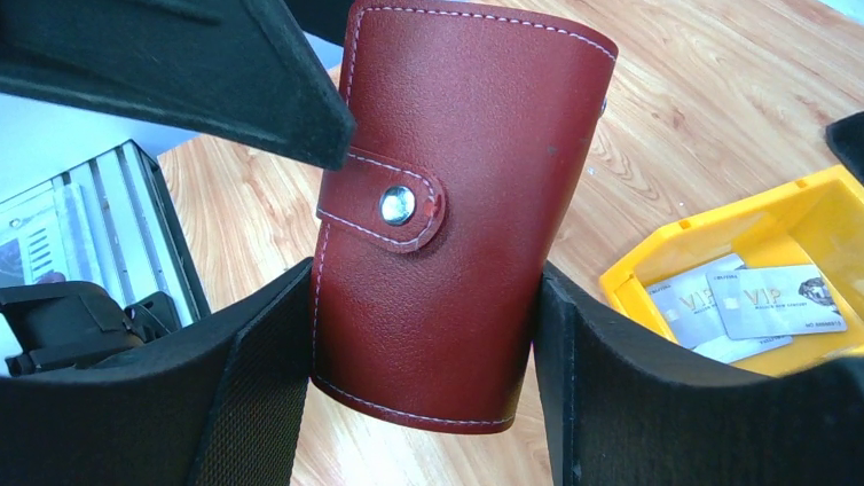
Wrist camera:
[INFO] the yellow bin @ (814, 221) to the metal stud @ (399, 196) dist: 38.2 centimetres.
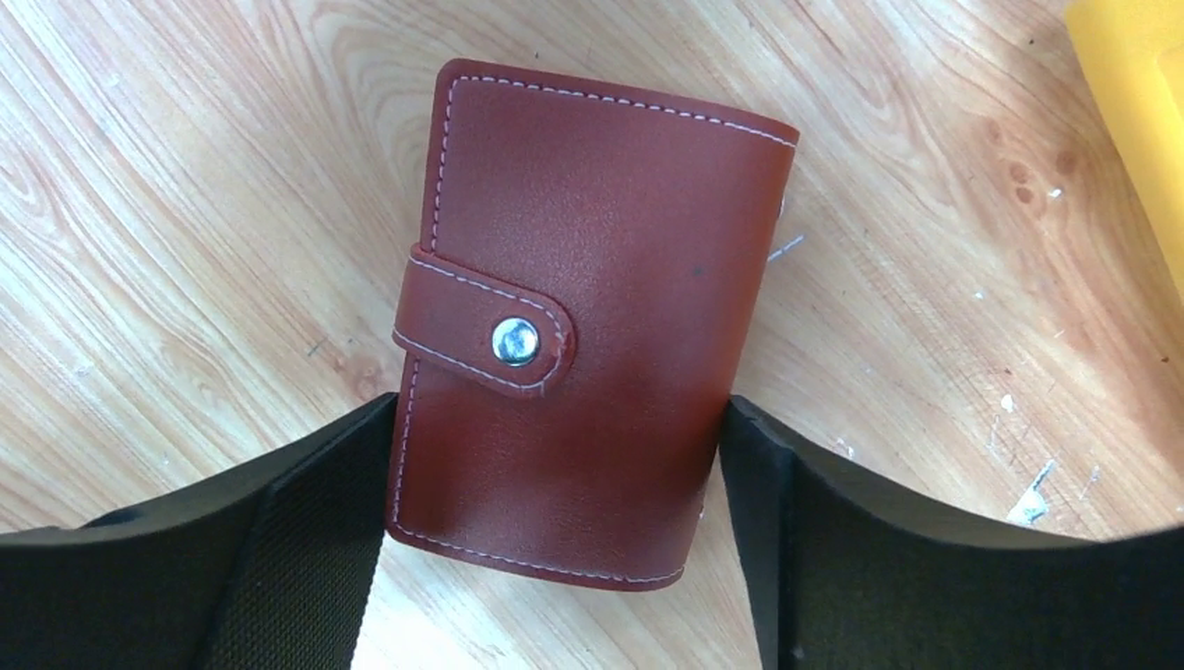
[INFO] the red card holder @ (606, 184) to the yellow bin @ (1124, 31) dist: 9.6 centimetres.
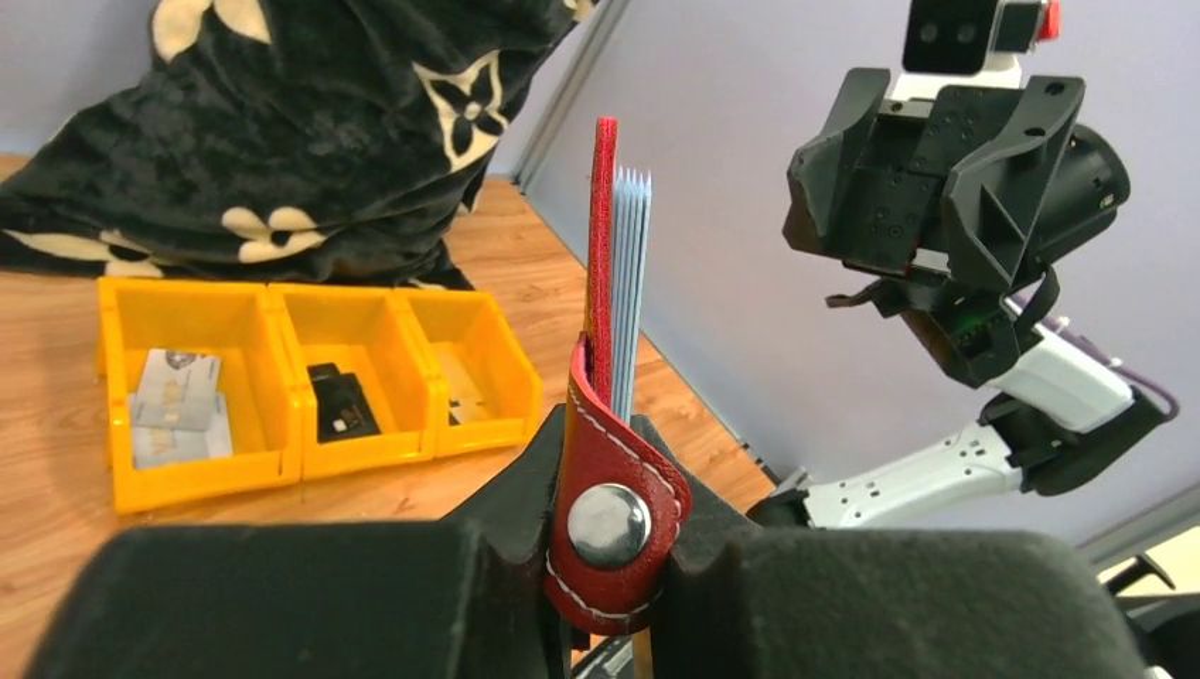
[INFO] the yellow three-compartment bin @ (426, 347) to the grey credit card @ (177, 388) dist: 20.9 centimetres.
